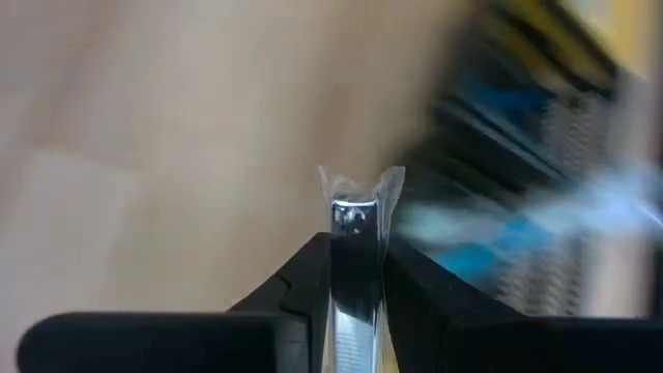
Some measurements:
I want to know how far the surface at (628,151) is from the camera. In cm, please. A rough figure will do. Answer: 35 cm
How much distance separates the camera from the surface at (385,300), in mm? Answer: 94 mm
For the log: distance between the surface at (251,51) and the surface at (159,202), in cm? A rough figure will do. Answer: 9 cm
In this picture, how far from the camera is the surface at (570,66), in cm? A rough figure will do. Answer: 26 cm
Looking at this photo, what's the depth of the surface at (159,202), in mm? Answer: 162 mm
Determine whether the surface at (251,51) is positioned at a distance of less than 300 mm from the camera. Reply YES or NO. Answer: YES
